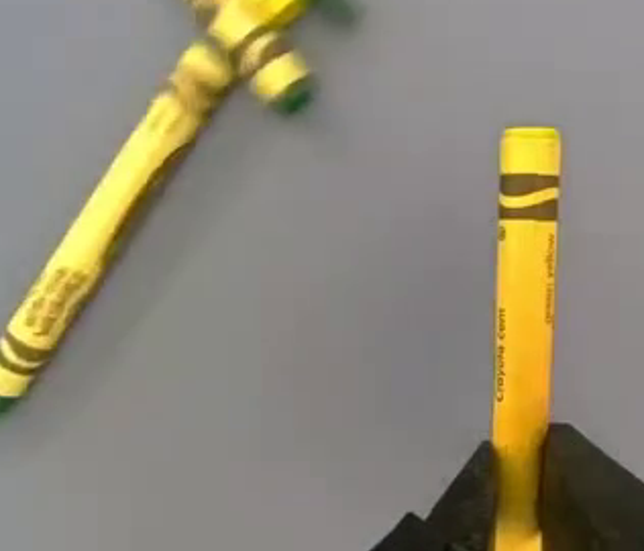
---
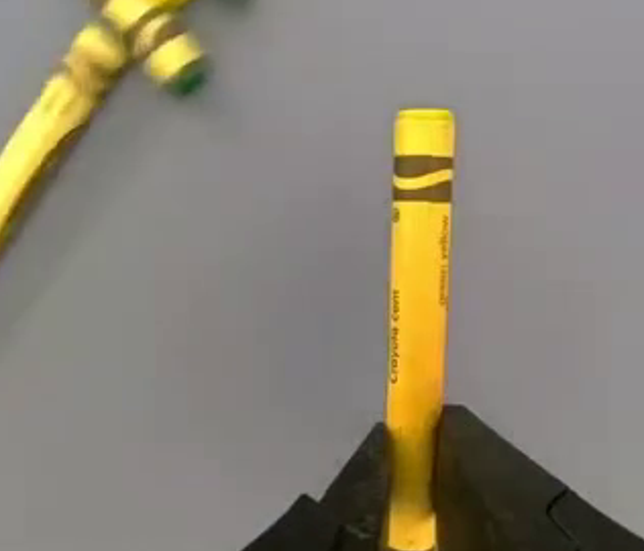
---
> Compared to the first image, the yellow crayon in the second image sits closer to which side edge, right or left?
Left
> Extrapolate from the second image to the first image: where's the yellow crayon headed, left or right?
Right
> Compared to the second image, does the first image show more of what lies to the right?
No
